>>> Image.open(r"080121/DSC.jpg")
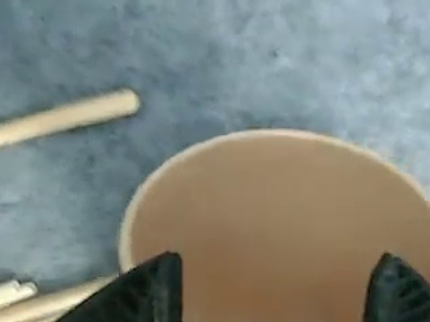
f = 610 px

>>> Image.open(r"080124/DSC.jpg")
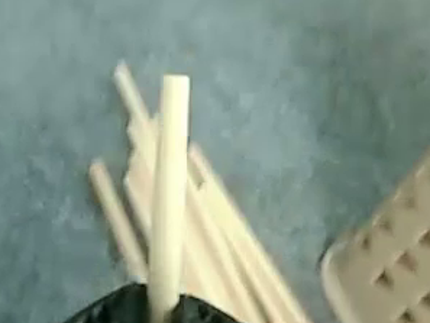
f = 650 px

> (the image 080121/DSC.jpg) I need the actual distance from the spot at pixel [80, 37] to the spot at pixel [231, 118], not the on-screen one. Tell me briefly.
Around 4.5 cm.
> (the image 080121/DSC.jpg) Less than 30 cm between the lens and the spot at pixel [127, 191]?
Yes
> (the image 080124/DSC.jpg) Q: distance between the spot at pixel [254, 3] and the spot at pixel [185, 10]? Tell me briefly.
I get 4.2 cm.
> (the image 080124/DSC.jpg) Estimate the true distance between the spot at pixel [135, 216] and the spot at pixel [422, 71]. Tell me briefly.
Around 19.5 cm, point to point.
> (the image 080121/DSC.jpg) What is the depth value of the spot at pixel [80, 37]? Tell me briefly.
Its depth is about 15.9 cm.
